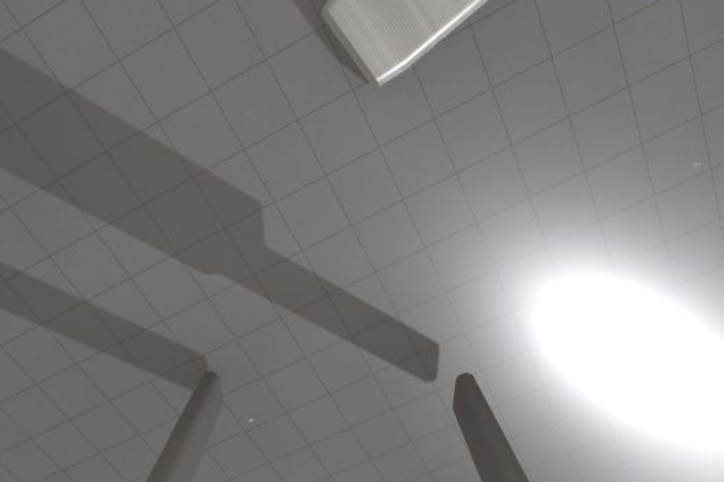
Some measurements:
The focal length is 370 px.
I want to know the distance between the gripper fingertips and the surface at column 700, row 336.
0.099 m
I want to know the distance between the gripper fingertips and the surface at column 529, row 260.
0.058 m
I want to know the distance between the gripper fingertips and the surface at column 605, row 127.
0.088 m
